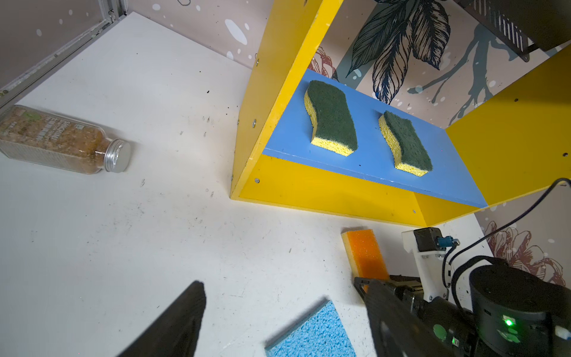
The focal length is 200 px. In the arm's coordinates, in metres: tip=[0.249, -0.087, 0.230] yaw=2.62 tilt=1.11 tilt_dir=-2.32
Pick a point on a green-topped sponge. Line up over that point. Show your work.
Green-topped sponge: at (334, 136)
Spot straight below the gripper: (210, 309)
Gap right in the picture ≈ 0.101 m
Gap up in the picture ≈ 0.178 m
Picture right, in the arm's axes = (cos(yaw), sin(yaw)) = (cos(2.62), sin(2.62)) = (-0.867, 0.498)
Picture up, in the arm's axes = (-sin(yaw), cos(yaw)) = (-0.498, -0.867)
Move = gap right · picture right + gap up · picture up = 0.101 · (-0.867, 0.498) + 0.178 · (-0.498, -0.867) = (-0.176, -0.104) m
New position = tip + move = (0.249, -0.087) + (-0.176, -0.104) = (0.073, -0.191) m
Length of the move = √((-0.176)² + (-0.104)²) = 0.204 m
Lined up already (within 0.02 m)? 0.204 ≥ 0.02, so no
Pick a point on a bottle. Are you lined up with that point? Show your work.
Bottle: at (60, 140)
Spot straight below the gripper: (210, 309)
Gap right in the picture ≈ -0.208 m
Gap up in the picture ≈ 0.154 m
Picture right, in the arm's axes = (cos(yaw), sin(yaw)) = (cos(2.62), sin(2.62)) = (-0.867, 0.498)
Picture up, in the arm's axes = (-sin(yaw), cos(yaw)) = (-0.498, -0.867)
Move = gap right · picture right + gap up · picture up = -0.208 · (-0.867, 0.498) + 0.154 · (-0.498, -0.867) = (0.104, -0.237) m
New position = tip + move = (0.249, -0.087) + (0.104, -0.237) = (0.353, -0.324) m
Length of the move = √(0.104² + (-0.237)²) = 0.259 m
Lined up (within 0.02 m)? 0.259 ≥ 0.02, so no
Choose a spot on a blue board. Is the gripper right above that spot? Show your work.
Blue board: at (449, 184)
Spot straight below the gripper: (210, 309)
Gap right in the picture ≈ 0.391 m
Gap up in the picture ≈ 0.191 m
Picture right, in the arm's axes = (cos(yaw), sin(yaw)) = (cos(2.62), sin(2.62)) = (-0.867, 0.498)
Picture up, in the arm's axes = (-sin(yaw), cos(yaw)) = (-0.498, -0.867)
Move = gap right · picture right + gap up · picture up = 0.391 · (-0.867, 0.498) + 0.191 · (-0.498, -0.867) = (-0.434, 0.029) m
New position = tip + move = (0.249, -0.087) + (-0.434, 0.029) = (-0.185, -0.058) m
Length of the move = √((-0.434)² + 0.029²) = 0.435 m
Lined up (within 0.02 m)? 0.435 ≥ 0.02, so no
